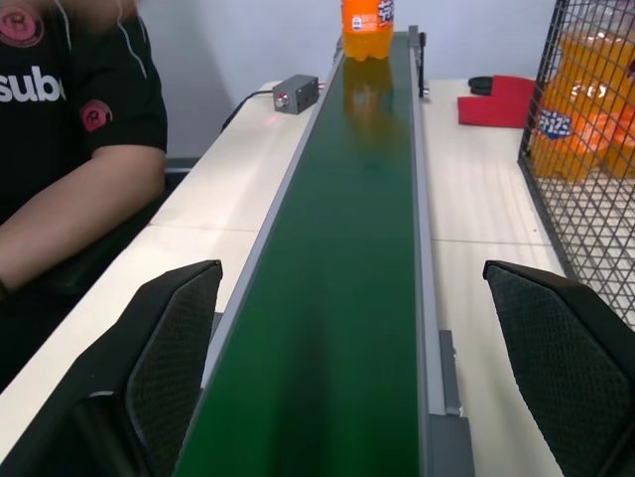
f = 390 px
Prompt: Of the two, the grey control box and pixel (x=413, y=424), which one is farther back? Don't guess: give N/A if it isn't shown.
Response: The grey control box.

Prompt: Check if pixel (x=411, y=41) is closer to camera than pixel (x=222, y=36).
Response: Yes.

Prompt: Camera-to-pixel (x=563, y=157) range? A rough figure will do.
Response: 14 inches.

